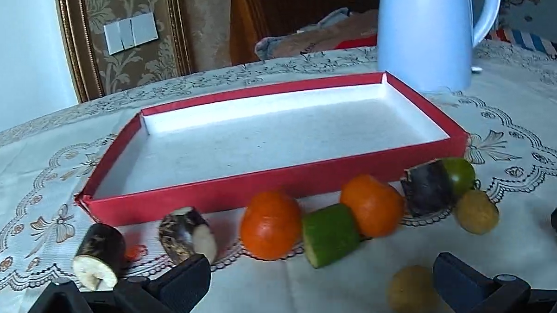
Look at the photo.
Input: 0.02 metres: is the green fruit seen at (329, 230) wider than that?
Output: yes
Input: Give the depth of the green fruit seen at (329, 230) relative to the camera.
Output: 0.200 metres
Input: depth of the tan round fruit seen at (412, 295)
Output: 0.165 metres
